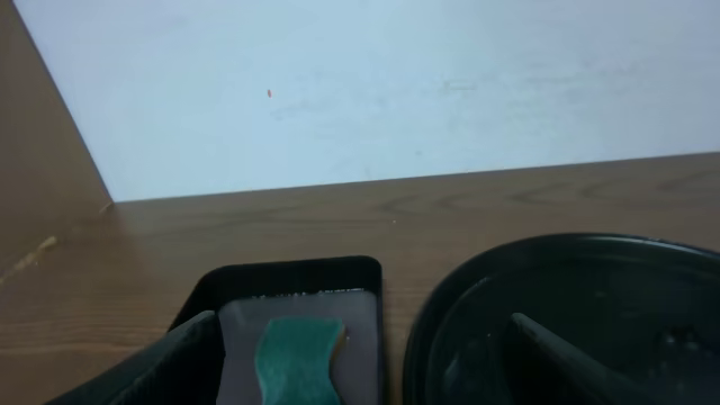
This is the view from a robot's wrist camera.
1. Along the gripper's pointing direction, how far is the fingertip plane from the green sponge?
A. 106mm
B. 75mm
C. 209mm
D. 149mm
D
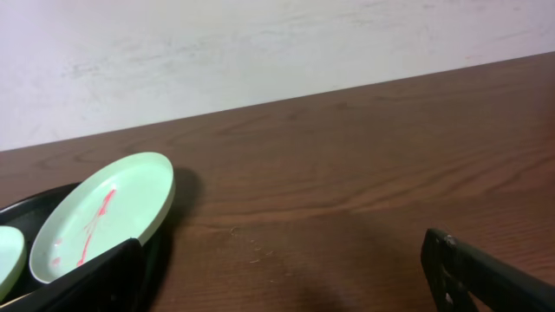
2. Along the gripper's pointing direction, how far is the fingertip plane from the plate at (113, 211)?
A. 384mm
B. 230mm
B
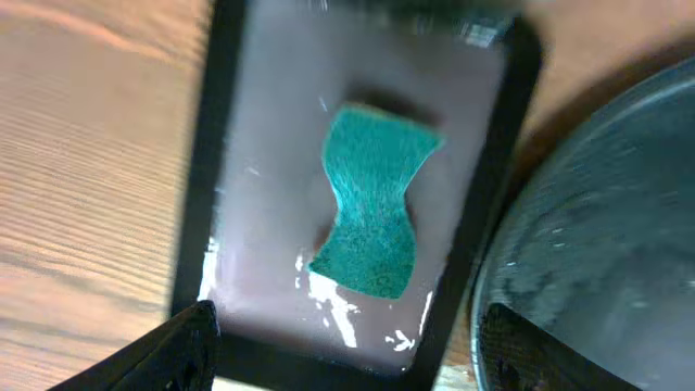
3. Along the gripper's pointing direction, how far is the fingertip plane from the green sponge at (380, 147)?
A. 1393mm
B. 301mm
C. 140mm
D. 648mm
C
